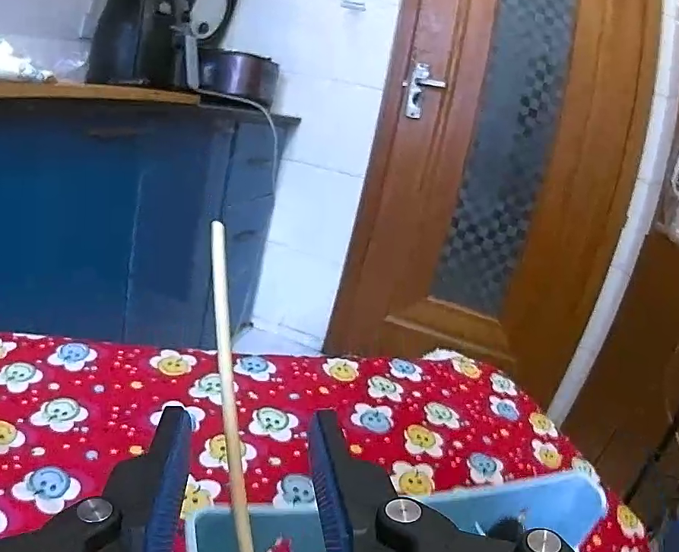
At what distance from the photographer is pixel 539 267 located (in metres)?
1.436

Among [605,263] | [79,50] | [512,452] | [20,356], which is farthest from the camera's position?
[605,263]

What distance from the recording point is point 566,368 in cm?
148.5

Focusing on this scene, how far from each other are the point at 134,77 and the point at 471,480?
1064mm

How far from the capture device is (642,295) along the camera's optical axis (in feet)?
3.830

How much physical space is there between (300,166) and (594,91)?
1.014 metres

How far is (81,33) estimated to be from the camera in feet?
3.471

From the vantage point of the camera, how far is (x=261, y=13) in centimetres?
141.9

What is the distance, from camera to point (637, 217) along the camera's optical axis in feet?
4.233

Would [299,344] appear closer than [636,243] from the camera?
No

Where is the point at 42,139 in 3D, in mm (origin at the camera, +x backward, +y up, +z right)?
(-551, 203, -412)

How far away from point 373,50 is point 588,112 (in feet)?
2.334

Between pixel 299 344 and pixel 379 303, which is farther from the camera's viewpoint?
pixel 299 344

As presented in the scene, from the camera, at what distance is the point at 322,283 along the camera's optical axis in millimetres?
1631

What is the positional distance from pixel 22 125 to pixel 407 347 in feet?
4.375

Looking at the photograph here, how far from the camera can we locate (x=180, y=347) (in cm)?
121.8

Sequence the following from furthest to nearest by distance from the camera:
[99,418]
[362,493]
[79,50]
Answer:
[79,50], [99,418], [362,493]

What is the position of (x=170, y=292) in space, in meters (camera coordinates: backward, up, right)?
(-1.079, -0.038, -0.404)

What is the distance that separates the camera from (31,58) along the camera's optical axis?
924 mm

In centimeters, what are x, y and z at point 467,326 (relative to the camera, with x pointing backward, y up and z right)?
(-153.0, -16.3, 43.1)

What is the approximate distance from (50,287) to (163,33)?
2.296 feet

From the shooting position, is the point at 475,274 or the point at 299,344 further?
the point at 299,344

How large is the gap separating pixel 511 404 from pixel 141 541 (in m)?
0.462
